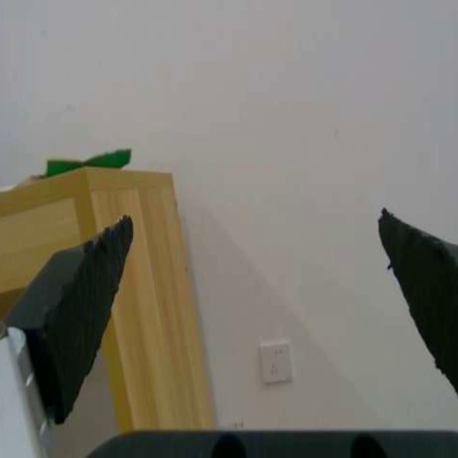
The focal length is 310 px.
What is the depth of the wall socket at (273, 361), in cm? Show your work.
Real size: about 8.5 cm
Edges: (260, 363), (290, 360)
Size in pixels = sqrt((290 - 260)^2 + (363 - 360)^2) = 30 px
Distance from the camera = focal length * real size / size in pixels = 310 * 8.5 / 30 = 87.8 cm
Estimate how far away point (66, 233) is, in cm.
40.4
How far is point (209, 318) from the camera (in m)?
0.882
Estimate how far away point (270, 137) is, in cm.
81.4
